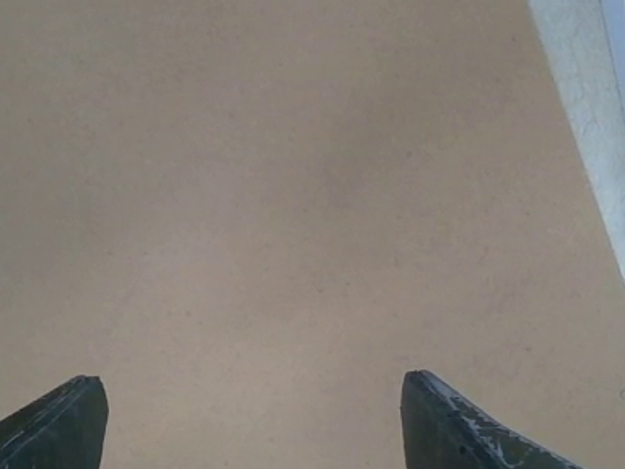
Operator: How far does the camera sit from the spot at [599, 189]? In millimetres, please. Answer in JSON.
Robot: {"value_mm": 289}
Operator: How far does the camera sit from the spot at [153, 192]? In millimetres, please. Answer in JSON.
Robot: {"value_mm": 291}
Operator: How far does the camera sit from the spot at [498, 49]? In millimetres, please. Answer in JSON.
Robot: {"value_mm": 280}
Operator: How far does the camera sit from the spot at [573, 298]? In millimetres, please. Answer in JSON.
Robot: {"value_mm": 293}
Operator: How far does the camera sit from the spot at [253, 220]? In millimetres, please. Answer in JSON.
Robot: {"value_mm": 291}
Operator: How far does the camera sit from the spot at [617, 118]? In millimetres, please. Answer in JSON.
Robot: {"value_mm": 285}
